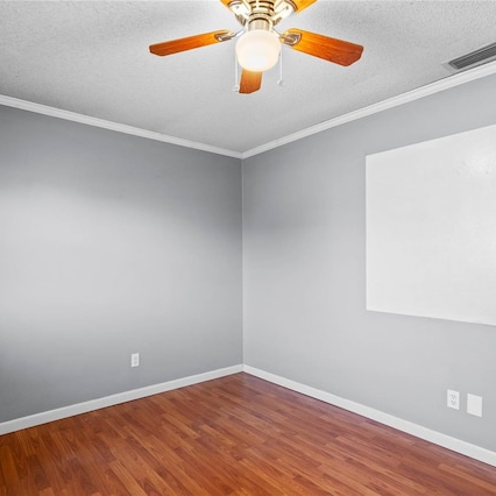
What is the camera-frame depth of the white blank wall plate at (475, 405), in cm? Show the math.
Edges: (474, 394), (474, 416)
Actual span across the view ≈ 14.5 cm
Apparent span = 416 - 394 = 22 px
Focal length ≈ 360 px
Depth = focal length × actual span / apparent span = 360 × 14.5 / 22 = 237.3 cm
